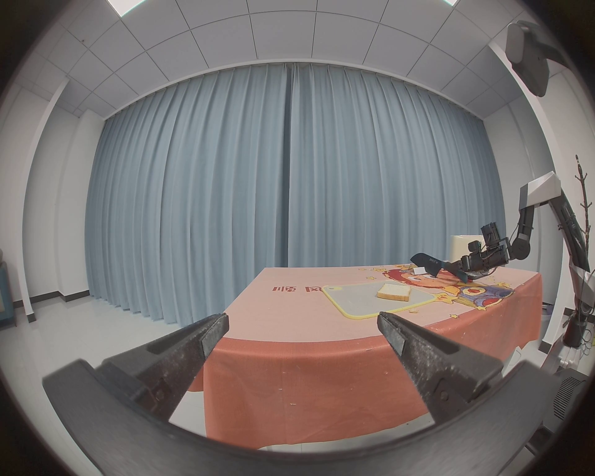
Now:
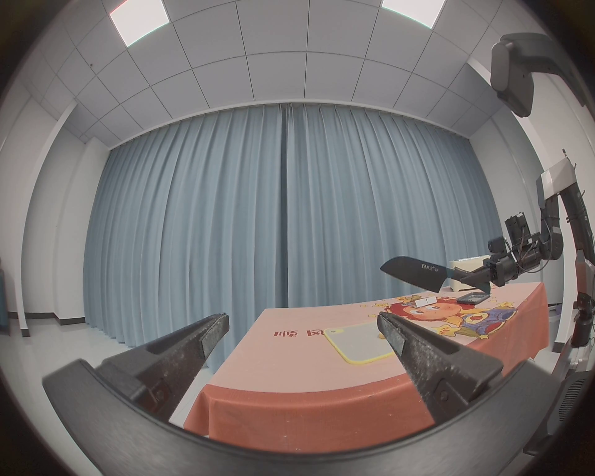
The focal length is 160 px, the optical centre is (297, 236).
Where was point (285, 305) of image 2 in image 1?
[285, 264]
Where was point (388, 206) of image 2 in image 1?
[394, 176]
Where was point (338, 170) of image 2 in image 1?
[344, 134]
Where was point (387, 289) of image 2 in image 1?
[385, 257]
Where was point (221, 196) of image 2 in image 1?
[221, 158]
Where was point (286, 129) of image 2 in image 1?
[290, 89]
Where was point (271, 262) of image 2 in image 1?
[272, 225]
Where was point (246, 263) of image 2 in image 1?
[247, 225]
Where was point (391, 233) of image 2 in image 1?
[394, 203]
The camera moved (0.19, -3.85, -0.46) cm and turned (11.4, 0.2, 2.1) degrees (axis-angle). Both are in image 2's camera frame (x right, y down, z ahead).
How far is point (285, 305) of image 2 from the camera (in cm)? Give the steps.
In image 1: (285, 264)
Lens distortion: small
Corrected for the turn = (285, 264) rotated by (-11.4, -0.2, -2.1) degrees = (285, 299)
Shift in y = 299 − 305 = -6 px, too small to triangulate
Estimated depth ≈ 117.6 cm
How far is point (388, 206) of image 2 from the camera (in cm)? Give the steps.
In image 1: (394, 176)
Lens distortion: too large to triangulate
Estimated depth ≈ 136.3 cm
